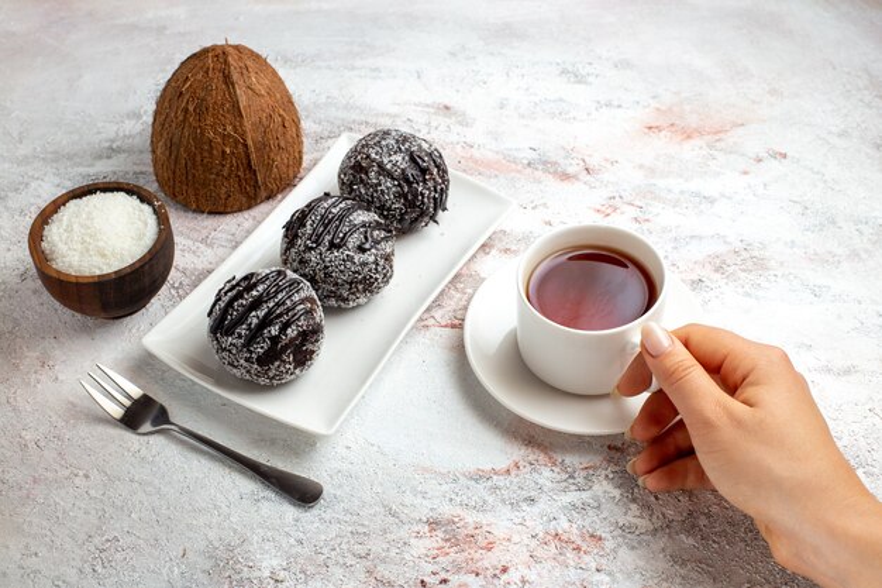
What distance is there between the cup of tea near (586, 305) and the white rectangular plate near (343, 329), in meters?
approx 0.149m
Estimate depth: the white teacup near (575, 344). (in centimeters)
78.3cm from the camera.
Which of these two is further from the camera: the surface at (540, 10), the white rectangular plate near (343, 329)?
The surface at (540, 10) is the farther one.
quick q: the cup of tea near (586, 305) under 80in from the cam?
Yes
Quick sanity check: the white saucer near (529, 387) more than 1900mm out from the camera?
No
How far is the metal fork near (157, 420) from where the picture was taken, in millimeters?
Maybe 829mm.
